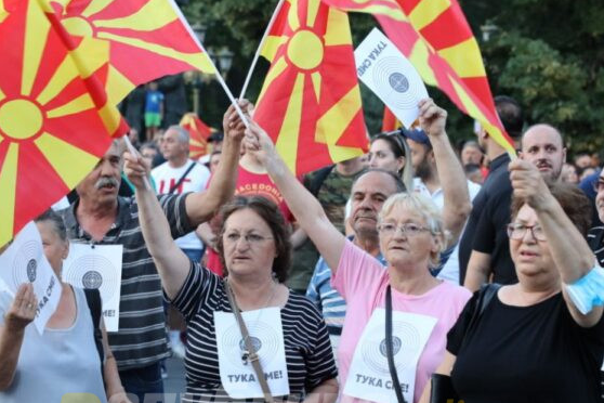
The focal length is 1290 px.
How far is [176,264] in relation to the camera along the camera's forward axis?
468 centimetres

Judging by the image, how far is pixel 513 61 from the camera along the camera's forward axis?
2387cm

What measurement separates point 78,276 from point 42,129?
104 cm

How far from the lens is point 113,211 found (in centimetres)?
549

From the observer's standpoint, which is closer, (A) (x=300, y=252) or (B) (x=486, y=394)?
(B) (x=486, y=394)

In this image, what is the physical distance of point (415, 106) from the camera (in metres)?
5.49

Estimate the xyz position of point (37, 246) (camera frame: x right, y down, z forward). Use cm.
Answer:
(-87, 15, 424)

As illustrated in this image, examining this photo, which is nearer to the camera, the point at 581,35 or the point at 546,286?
the point at 546,286

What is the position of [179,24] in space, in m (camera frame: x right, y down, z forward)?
(-0.51, -0.73, 5.36)

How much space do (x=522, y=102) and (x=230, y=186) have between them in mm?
20493

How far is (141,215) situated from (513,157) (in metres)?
1.58

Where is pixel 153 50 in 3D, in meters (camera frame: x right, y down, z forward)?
(-0.61, -0.62, 5.30)

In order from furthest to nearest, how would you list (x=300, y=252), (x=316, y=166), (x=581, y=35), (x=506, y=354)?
(x=581, y=35), (x=300, y=252), (x=316, y=166), (x=506, y=354)

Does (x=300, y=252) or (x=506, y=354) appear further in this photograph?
(x=300, y=252)

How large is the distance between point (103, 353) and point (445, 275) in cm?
247

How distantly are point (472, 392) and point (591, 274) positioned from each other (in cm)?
54

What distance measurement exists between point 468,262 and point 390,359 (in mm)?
2091

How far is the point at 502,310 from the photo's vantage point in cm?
404

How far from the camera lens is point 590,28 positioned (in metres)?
25.0

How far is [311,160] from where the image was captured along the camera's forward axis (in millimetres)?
5647

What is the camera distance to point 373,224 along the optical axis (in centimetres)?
539

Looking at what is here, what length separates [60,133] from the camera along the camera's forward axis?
446 cm

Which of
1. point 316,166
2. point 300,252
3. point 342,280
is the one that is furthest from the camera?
point 300,252
